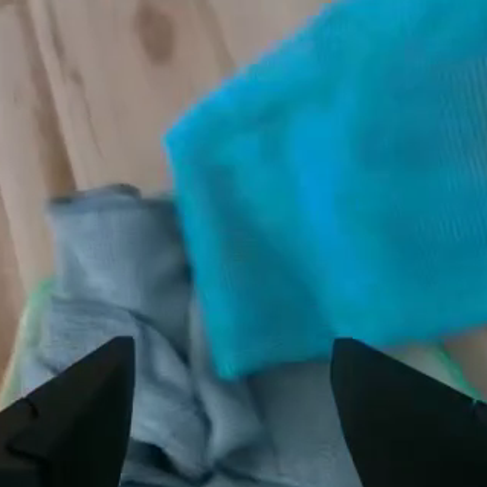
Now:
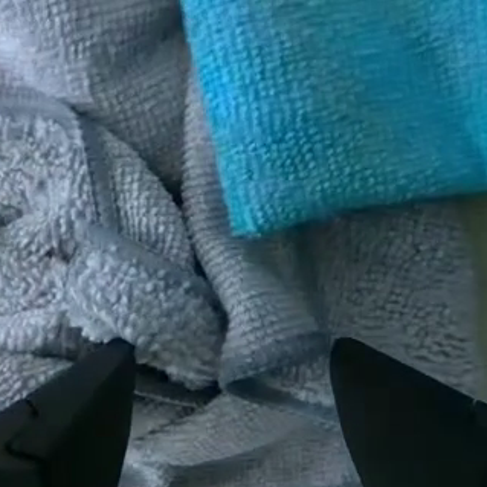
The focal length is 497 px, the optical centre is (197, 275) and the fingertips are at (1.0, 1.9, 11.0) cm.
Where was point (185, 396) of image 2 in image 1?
[188, 483]
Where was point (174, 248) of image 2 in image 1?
[185, 390]
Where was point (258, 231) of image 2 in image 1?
[233, 374]
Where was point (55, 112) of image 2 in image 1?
[121, 315]
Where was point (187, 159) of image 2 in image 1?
[192, 343]
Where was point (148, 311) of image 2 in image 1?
[172, 423]
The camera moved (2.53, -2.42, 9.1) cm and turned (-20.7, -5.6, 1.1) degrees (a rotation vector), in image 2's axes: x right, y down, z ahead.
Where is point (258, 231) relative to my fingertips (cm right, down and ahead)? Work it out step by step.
Match in image 1: (233, 374)
Lens distortion: small
Without the rotation = (233, 374) rotated by (20.7, 5.6, -1.1) degrees = (283, 191)
Disparity in y = 191 − 231 = -40 px
Pixels from centre = 191 − 275 = -84 px
Depth = (focal length × move down − pixels from centre × move ahead) ÷ disparity = (497 × (-2.42) − (-84) × 9.1) ÷ (-40) = (-1202.74 − (-764.4)) ÷ (-40) = -438.34 ÷ (-40) = 11.0 cm
Right of the camera = (x − centre x) × depth ÷ focal length = (258 − 197) × 11.0 ÷ 497 = 1.4 cm
Down from the camera = (y − centre y) × depth ÷ focal length = (231 − 275) × 11.0 ÷ 497 = -1.0 cm
Offset = (right, down, depth) − fingertips = (1.4, -1.0, 11.0) − (1.0, 1.9, 11.0) = (0.4, -2.9, 0.0) cm
Between the fingers? no
